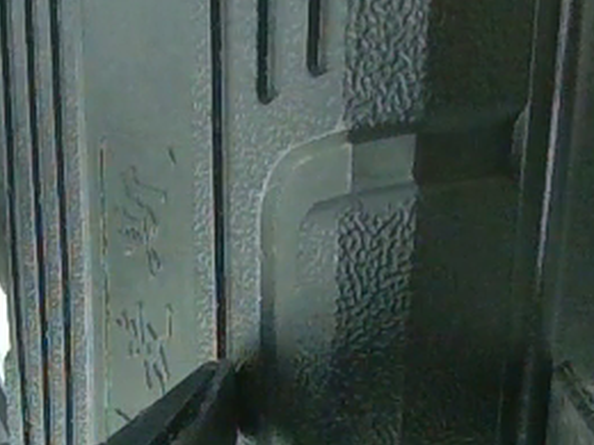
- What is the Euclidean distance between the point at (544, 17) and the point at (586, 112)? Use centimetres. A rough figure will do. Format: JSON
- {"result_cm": 2}
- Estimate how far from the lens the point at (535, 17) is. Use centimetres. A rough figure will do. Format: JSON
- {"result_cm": 12}
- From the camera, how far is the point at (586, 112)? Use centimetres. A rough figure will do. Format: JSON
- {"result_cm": 13}
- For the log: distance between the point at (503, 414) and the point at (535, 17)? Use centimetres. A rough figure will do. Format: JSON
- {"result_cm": 6}
